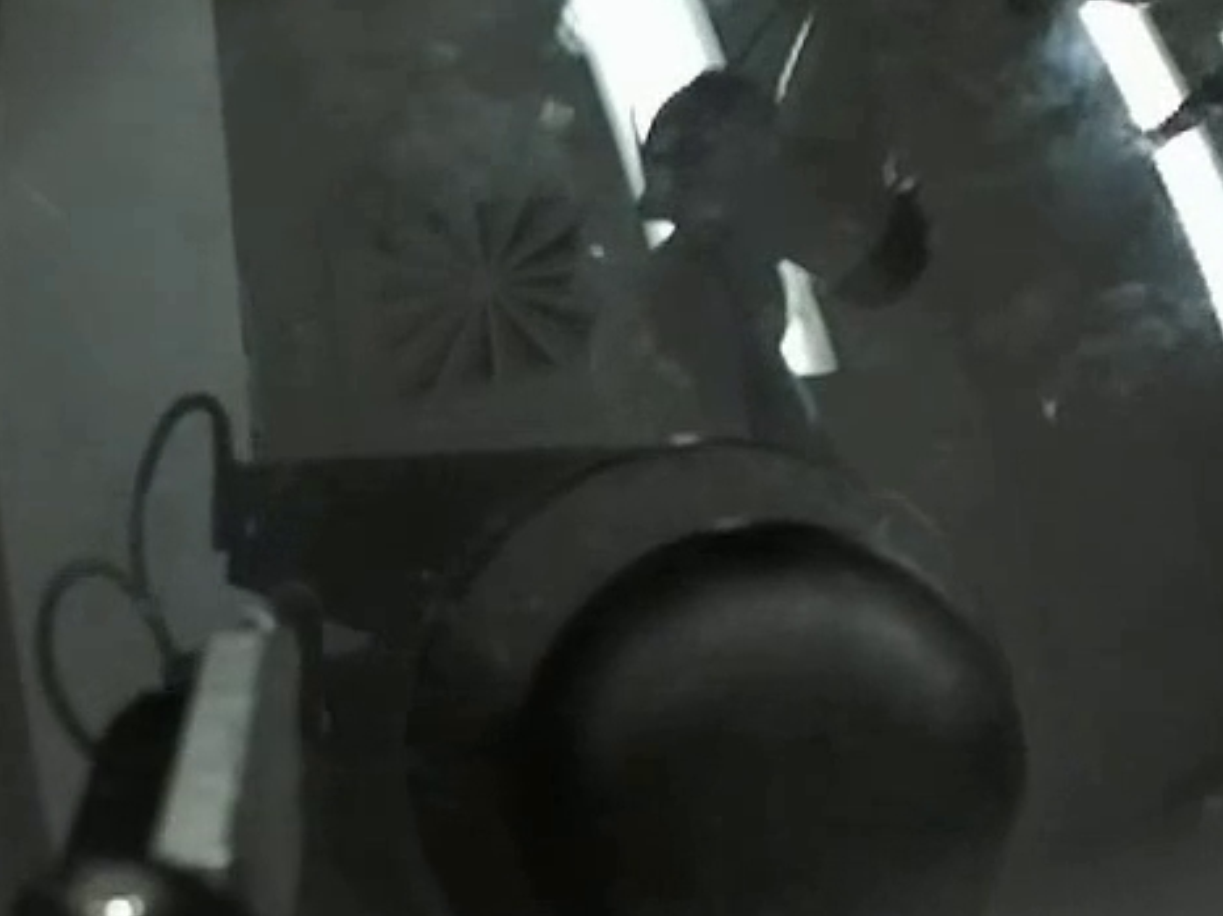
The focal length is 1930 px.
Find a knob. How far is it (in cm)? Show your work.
Pixel: (778, 780)
Endpoints: (542, 811), (1018, 780)
Size in pixels = sqrt((1018 - 542)**2 + (811 - 780)**2) = 477 px
Real size ~ 4.3 cm
Distance from the camera = focal length * real size / size in pixels = 1930 * 4.3 / 477 = 17.4 cm
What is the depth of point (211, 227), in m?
0.205
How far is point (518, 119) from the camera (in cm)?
20.1
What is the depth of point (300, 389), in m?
0.202
